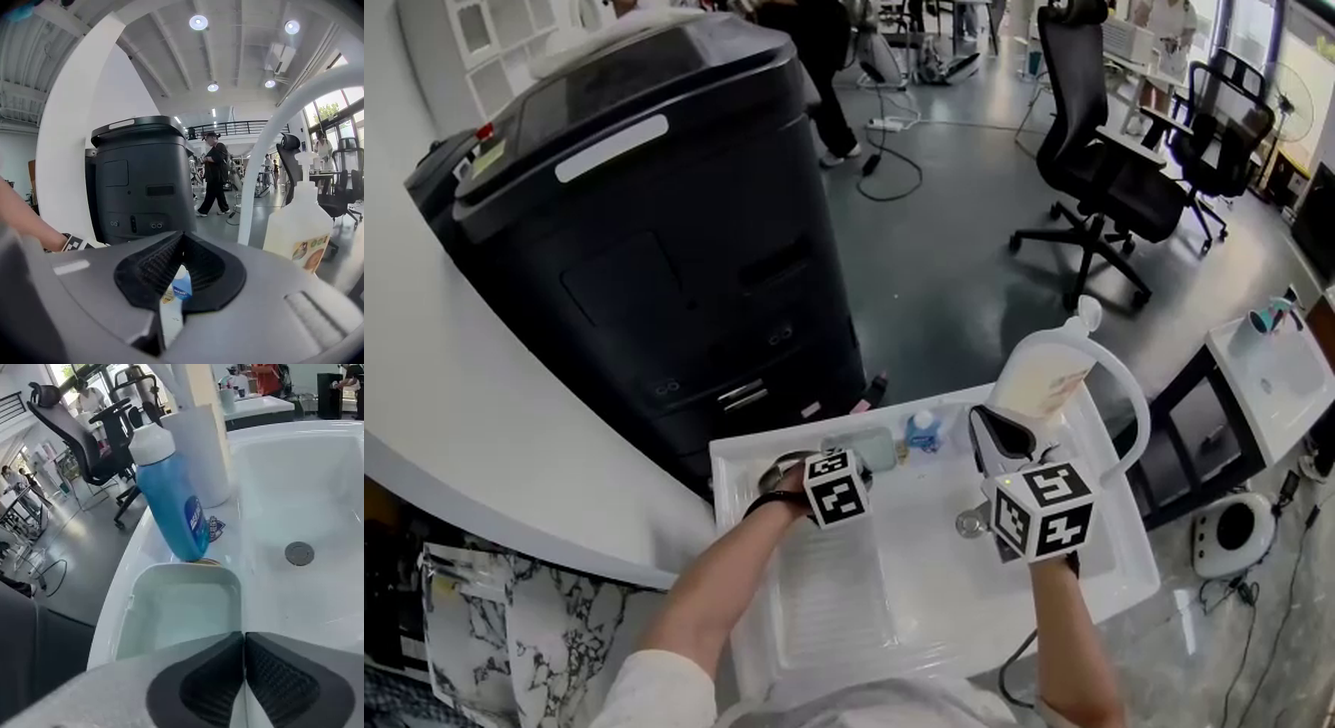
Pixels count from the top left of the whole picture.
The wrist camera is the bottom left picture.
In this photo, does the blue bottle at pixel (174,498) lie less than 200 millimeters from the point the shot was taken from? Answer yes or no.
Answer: Yes
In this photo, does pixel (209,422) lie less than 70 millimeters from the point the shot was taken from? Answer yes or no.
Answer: No
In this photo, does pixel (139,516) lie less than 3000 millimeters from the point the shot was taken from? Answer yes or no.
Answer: Yes
